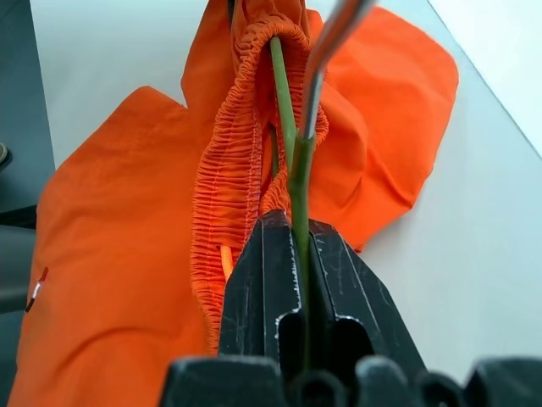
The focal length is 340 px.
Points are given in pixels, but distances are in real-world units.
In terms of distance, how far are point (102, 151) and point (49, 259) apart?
0.081 meters

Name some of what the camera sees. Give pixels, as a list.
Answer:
- wire hanger (288, 127)

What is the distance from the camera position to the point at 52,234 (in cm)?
22.0

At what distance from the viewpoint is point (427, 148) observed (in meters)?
0.215

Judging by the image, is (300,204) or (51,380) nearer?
(300,204)

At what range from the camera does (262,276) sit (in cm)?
6.6

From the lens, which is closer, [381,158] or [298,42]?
[298,42]

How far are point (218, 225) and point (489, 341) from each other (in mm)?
179

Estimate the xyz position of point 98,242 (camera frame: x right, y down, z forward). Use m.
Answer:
(-0.109, 0.025, 0.215)

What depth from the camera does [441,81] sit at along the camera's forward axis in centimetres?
24.7

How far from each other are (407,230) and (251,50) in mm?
151

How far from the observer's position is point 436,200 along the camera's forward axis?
0.221 m

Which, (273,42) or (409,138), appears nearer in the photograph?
(273,42)

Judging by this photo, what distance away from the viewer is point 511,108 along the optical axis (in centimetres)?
25.0

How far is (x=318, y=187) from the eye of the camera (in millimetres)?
196

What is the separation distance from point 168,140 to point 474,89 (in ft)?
0.779

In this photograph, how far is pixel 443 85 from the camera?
0.804ft

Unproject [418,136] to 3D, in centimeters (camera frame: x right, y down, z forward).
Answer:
(9.9, -4.3, 21.7)
